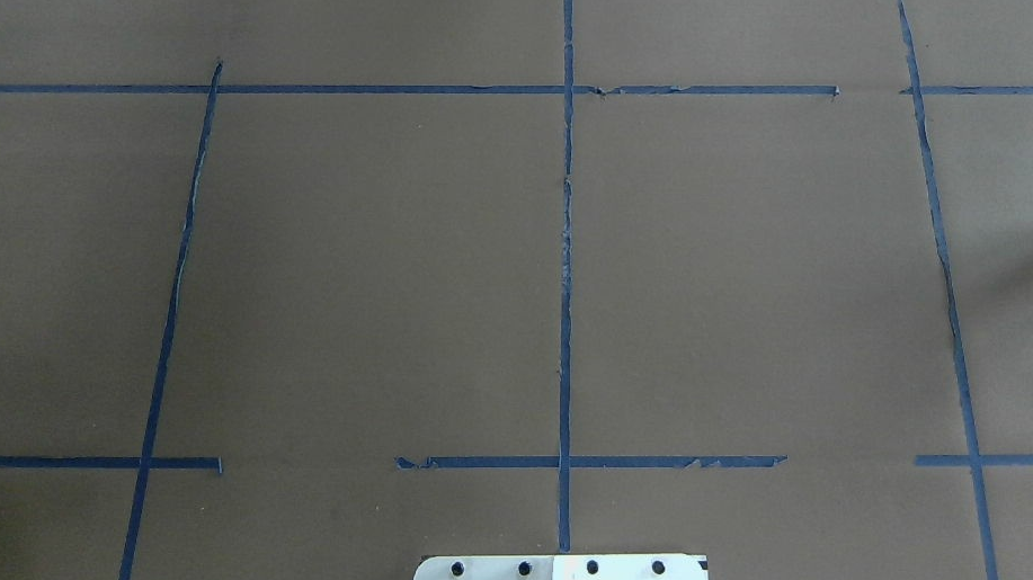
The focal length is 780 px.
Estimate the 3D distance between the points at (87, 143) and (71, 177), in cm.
4.0
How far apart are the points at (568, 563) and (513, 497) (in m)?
0.079
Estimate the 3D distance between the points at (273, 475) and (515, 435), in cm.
23.4
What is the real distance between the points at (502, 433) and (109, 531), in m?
0.375
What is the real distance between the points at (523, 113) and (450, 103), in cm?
8.5
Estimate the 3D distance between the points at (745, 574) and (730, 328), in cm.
22.8
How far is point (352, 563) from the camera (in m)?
0.724
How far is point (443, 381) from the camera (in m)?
0.784
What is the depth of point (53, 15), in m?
0.930
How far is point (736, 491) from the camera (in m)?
0.751
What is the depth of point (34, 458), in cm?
75.2
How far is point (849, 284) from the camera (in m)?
0.823
